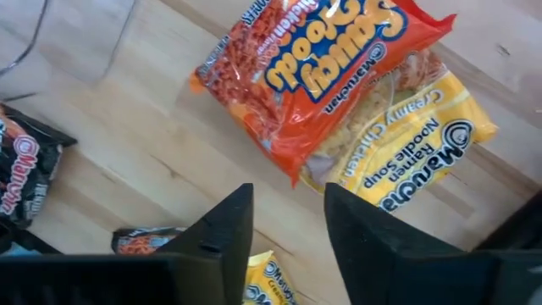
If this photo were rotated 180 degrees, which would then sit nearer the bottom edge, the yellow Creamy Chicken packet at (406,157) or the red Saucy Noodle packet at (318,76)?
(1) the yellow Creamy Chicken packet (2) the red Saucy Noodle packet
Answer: (2) the red Saucy Noodle packet
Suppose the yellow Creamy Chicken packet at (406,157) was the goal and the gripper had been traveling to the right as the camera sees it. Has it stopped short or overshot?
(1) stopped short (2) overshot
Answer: (1) stopped short
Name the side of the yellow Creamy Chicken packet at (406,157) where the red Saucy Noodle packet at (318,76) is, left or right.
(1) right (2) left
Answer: (2) left
